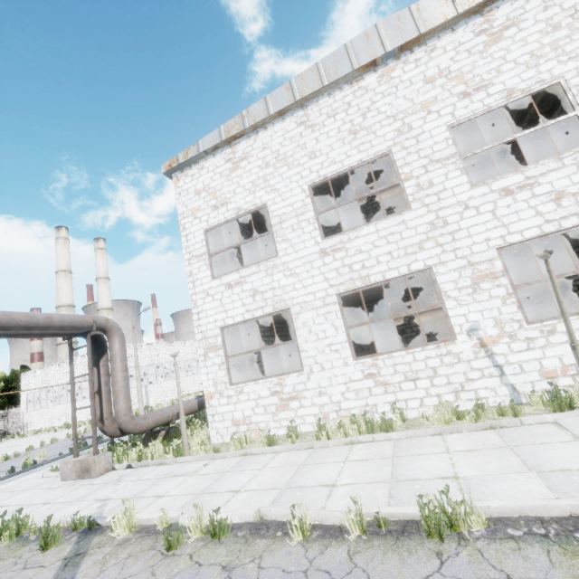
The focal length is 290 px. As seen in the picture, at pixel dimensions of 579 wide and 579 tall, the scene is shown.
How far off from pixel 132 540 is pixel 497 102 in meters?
13.2

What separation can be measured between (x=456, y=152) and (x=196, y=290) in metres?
9.84

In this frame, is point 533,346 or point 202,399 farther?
point 202,399

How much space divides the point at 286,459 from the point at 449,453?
11.8 feet

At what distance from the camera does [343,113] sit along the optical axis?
32.7 feet

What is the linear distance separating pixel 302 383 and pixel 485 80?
34.5 ft

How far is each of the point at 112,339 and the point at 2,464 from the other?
1362 cm

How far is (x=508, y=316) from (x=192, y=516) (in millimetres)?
8373

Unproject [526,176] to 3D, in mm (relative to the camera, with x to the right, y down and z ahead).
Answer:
(6345, -3009, 7734)

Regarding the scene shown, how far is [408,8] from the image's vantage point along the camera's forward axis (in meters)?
9.26

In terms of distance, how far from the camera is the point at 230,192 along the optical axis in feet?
37.1

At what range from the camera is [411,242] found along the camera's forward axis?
339 inches

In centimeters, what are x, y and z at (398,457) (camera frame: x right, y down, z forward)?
(214, 330, 569)

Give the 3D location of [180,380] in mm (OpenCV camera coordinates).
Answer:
(-15380, 12827, 40844)

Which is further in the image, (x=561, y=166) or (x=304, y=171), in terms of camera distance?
(x=304, y=171)

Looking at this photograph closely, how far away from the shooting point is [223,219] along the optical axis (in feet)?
37.0

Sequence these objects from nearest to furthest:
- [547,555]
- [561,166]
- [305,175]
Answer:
[547,555] < [561,166] < [305,175]

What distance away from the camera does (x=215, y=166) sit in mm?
11758

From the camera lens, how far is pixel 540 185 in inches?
299

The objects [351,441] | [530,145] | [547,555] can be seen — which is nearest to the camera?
[547,555]

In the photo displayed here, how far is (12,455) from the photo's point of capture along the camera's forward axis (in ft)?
62.6

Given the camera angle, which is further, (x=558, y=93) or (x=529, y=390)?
(x=558, y=93)

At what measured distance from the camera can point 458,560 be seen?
2949 millimetres
